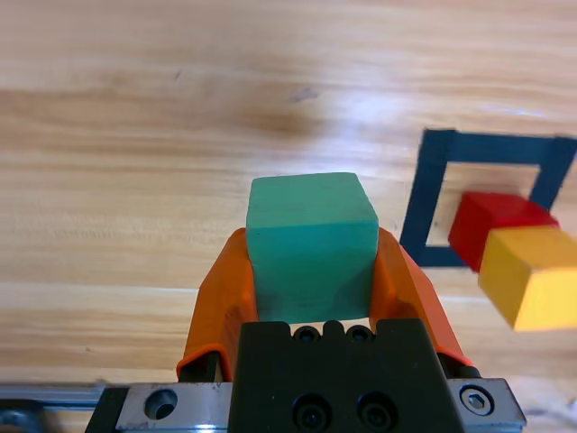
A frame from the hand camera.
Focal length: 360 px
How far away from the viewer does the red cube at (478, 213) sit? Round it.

Around 22 centimetres.

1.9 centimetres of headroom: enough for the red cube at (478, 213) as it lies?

No.

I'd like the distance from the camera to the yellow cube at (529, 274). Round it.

Around 17 centimetres.

